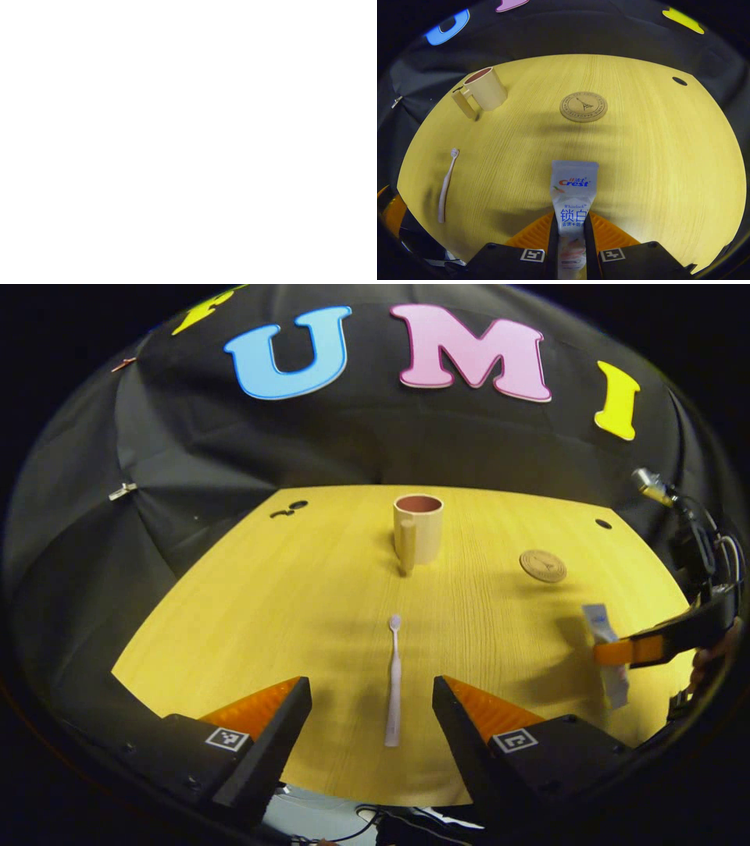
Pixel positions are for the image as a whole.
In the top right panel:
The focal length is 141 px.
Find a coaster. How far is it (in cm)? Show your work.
Location: (583, 106)
Edges: (559, 106), (607, 106)
Size in pixels = 607 - 559 = 48 px
Physical size ≈ 9.2 cm
Depth = focal length · physical size / size in pixels = 141 · 9.2 / 48 = 27.0 cm
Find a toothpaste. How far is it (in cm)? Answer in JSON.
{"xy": [573, 198], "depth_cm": 12.0}
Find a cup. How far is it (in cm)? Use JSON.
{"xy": [484, 96], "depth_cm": 24.1}
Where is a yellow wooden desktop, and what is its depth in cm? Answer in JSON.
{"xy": [661, 167], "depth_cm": 18.4}
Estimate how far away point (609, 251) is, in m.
0.062
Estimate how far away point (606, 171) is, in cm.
19.1
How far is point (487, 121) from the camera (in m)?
0.268
